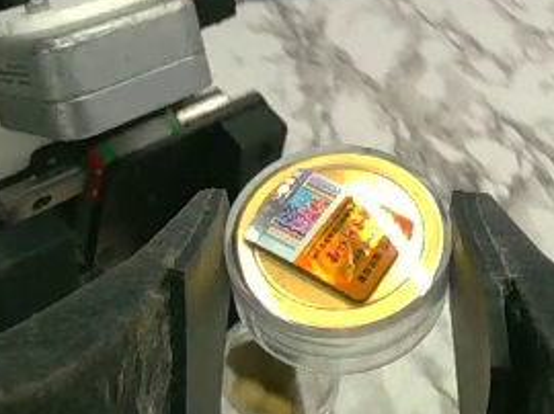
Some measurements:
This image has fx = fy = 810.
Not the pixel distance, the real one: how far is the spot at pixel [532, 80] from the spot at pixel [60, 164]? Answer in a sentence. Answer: Going straight from the spot at pixel [532, 80] to the spot at pixel [60, 164] covers 25.0 inches.
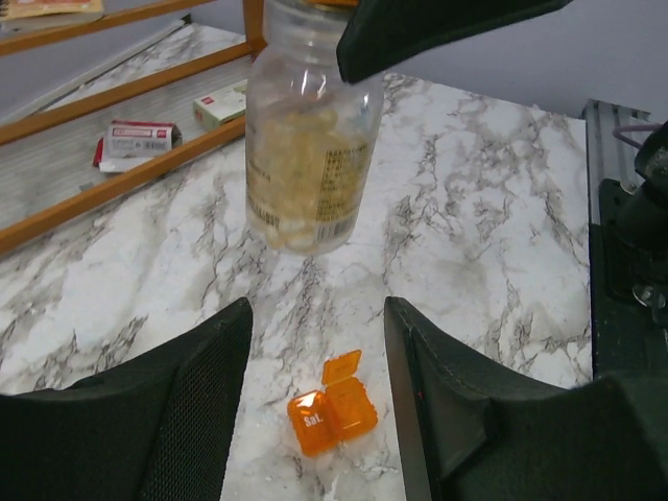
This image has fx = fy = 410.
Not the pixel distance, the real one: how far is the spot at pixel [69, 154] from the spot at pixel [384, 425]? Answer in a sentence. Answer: Going straight from the spot at pixel [69, 154] to the spot at pixel [384, 425] covers 18.2 inches.
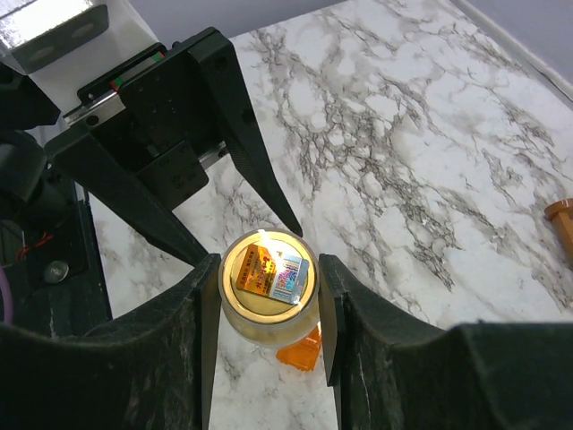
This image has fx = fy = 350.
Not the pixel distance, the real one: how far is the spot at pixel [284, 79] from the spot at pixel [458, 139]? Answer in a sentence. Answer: Going straight from the spot at pixel [284, 79] to the spot at pixel [458, 139] covers 11.2 inches.
